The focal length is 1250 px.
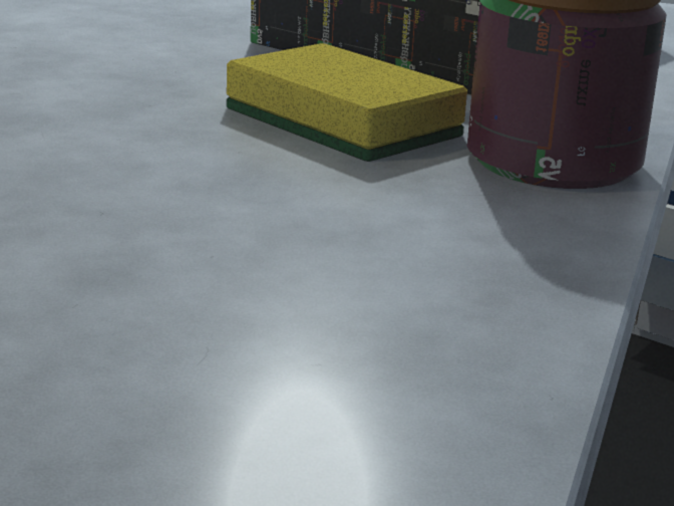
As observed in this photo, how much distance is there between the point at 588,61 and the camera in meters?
0.553

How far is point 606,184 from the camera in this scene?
0.585m

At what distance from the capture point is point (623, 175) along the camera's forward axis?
0.583m

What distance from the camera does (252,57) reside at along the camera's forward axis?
2.207 ft

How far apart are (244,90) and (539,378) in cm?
30.1

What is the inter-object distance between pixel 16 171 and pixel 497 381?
0.881ft

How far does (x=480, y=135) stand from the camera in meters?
0.593

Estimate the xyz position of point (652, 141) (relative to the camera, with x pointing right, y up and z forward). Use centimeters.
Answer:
(16.6, 5.9, 65.7)

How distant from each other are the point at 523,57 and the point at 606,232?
89mm

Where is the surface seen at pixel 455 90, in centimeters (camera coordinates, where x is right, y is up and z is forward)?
(6.1, 8.2, 63.4)

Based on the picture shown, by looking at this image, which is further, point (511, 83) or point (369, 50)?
point (369, 50)

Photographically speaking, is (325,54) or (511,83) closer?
(511,83)

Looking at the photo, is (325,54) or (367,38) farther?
(367,38)

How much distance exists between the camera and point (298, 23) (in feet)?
2.564

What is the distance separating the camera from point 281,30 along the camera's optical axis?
79.2 cm

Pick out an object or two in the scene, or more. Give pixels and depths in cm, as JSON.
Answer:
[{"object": "sponge", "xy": [346, 100], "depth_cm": 60.6}]

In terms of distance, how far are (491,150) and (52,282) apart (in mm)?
226

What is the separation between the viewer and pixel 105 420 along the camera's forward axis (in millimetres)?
376
